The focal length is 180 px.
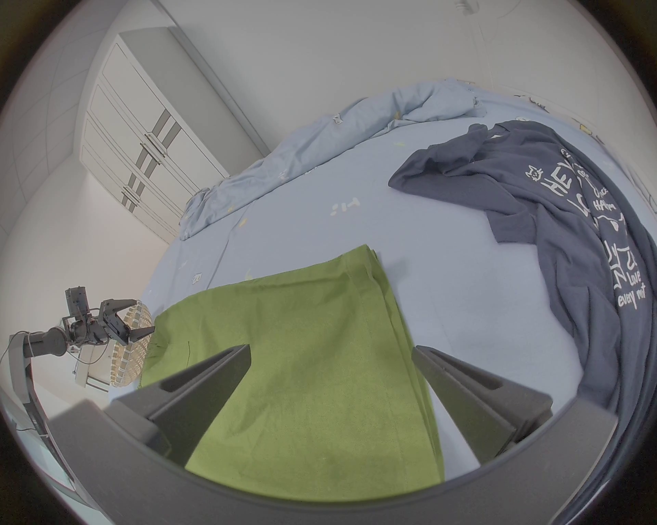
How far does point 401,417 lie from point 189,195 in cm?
173.2

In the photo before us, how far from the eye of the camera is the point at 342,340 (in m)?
0.15

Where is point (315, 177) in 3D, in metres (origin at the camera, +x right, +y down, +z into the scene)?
(-0.030, -0.211, 0.411)

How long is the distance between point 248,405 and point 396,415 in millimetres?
137

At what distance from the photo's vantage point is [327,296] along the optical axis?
6.80 inches

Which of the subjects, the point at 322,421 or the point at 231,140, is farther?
the point at 231,140

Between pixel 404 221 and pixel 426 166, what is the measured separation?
0.303 feet

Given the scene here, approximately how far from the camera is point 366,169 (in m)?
0.33

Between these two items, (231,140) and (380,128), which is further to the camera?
(231,140)

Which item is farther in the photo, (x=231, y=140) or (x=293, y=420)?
(x=231, y=140)

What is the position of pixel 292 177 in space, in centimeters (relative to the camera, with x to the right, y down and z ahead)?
(-10.2, -24.2, 47.2)

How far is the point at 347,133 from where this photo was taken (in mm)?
418

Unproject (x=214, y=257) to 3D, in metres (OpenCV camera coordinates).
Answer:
(-0.290, -0.012, 0.407)

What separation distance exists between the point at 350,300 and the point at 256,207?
1.402ft

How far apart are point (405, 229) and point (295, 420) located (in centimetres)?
22.8

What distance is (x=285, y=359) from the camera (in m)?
0.15

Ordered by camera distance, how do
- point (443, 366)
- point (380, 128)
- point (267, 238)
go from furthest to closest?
point (380, 128) > point (267, 238) > point (443, 366)

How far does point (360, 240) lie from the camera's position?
0.728 ft

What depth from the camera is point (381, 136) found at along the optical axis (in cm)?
40.9

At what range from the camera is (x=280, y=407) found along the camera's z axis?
0.13 m

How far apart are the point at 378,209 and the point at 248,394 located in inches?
10.82

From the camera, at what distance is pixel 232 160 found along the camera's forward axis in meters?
1.05

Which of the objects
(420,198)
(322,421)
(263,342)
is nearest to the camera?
(322,421)
